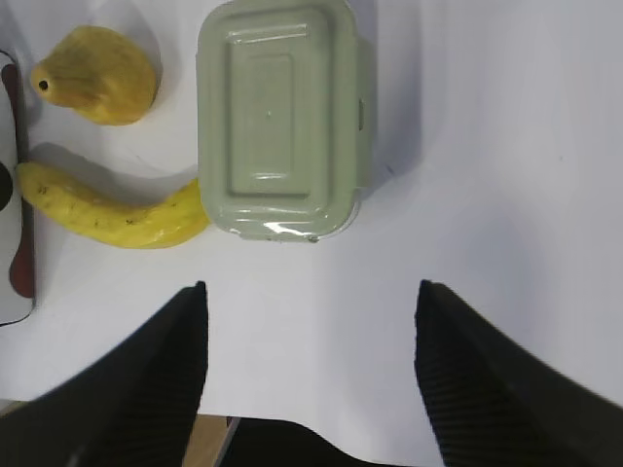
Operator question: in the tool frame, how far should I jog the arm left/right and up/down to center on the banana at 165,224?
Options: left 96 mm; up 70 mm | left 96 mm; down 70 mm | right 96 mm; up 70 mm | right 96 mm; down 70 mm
left 96 mm; down 70 mm
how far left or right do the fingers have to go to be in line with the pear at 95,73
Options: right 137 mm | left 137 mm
left 137 mm
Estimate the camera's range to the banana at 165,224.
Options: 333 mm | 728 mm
333 mm
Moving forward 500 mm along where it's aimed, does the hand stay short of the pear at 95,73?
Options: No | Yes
No
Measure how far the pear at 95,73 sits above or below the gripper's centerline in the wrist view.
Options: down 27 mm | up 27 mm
up 27 mm
